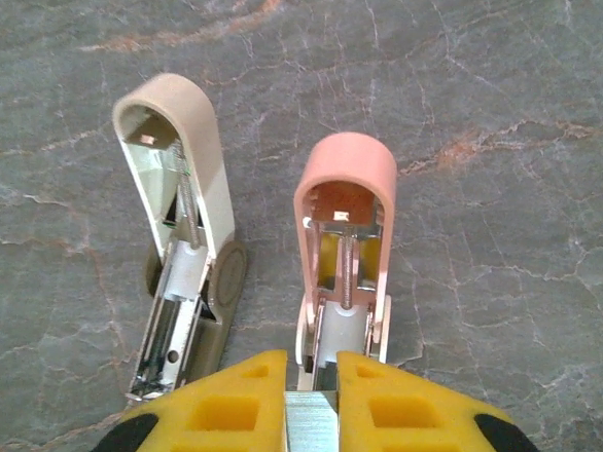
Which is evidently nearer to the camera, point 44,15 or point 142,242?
point 142,242

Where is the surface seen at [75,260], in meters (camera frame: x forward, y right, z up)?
(0.169, -0.093, -0.014)

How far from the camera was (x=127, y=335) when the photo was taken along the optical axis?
0.156 m

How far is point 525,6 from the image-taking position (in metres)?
0.165

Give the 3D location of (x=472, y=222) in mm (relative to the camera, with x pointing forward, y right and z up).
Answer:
(144, 63, 1)

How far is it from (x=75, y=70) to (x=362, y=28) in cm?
14.0

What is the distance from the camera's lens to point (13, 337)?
0.539 feet

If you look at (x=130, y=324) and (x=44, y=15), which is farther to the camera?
(x=44, y=15)

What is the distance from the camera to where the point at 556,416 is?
0.124 m

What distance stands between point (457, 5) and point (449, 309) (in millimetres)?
131

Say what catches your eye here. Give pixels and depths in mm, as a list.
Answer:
- table (517, 101): 154 mm
- pink stapler (344, 247): 103 mm
- beige stapler (182, 256): 137 mm

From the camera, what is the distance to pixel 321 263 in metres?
0.109

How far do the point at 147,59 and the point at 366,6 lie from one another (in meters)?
0.105

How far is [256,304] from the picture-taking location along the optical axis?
0.150m

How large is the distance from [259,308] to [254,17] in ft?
0.440

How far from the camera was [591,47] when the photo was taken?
155 mm

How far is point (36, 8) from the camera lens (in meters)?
0.214

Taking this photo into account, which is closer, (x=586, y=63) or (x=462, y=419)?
(x=462, y=419)
